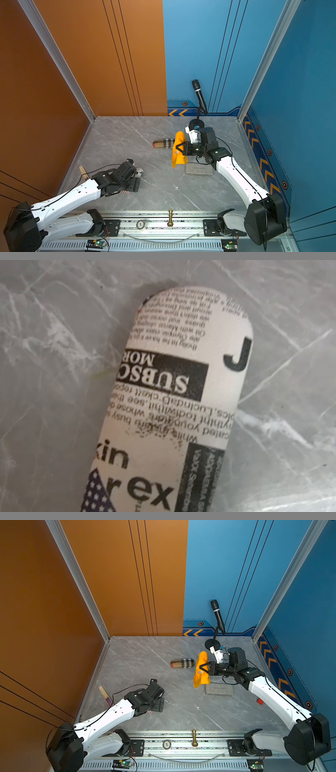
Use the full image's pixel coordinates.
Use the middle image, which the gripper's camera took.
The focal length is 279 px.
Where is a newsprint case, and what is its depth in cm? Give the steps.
Position in the image: (165, 455)
Edge pixels: (97, 444), (218, 477)
Span in pixels = √((218 - 97)² + (477 - 444)²) = 125 px
Physical span ≈ 5.6 cm
Distance = focal length · physical span / span in pixels = 279 · 5.6 / 125 = 12.5 cm
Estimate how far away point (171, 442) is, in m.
0.119
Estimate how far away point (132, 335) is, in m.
0.131
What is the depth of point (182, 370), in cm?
11.9
